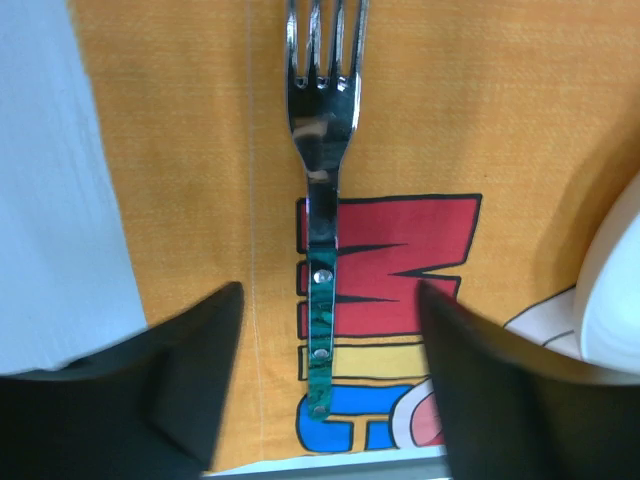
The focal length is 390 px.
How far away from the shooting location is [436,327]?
0.116m

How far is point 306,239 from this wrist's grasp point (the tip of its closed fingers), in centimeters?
2.1

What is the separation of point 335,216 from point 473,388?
77 mm

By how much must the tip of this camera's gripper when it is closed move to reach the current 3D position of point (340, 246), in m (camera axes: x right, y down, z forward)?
(0.005, -0.017, 0.009)

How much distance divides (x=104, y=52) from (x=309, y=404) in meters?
0.177

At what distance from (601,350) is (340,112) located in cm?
20.1

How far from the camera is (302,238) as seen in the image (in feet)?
0.506

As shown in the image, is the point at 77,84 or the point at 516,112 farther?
the point at 516,112

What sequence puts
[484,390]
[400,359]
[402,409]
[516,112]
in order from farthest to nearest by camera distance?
[402,409] > [400,359] > [516,112] > [484,390]

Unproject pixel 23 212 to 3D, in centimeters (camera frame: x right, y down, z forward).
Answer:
(-10.6, -1.0, 13.6)

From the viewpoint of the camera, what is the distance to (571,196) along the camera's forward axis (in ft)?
0.523

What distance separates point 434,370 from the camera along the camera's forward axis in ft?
0.391

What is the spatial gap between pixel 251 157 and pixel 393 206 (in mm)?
57

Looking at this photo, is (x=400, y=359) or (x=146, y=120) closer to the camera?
(x=146, y=120)

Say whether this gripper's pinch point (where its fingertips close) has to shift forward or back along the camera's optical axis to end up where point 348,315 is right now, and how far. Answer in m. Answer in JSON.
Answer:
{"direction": "forward", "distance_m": 0.030}

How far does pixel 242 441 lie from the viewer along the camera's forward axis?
0.216 m

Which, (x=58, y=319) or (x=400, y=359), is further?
(x=400, y=359)

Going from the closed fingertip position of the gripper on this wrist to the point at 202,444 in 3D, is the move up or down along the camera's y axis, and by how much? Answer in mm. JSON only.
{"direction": "down", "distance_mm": 34}

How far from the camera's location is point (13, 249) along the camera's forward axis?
0.143 metres

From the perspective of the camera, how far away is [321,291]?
162 millimetres

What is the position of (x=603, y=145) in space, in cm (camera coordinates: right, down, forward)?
(10.7, -3.7, 14.9)

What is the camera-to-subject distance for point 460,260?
171mm

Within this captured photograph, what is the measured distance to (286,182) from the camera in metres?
0.141

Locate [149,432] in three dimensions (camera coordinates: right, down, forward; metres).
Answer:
(-0.033, 0.036, 0.072)

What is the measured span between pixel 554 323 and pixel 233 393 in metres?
0.169

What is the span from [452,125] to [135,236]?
0.122 meters

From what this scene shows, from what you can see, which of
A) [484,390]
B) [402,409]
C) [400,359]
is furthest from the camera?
[402,409]
